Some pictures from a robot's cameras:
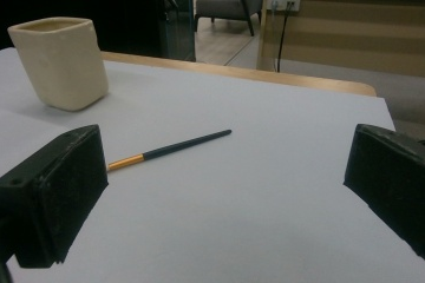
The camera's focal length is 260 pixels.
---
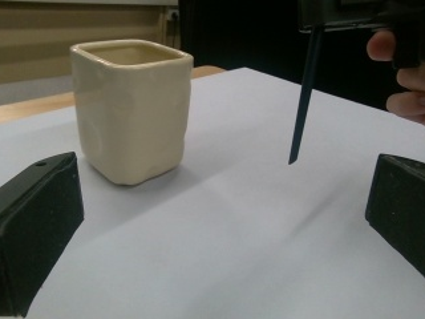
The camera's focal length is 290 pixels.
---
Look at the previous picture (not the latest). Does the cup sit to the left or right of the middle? Left
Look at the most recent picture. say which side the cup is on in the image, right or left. Left
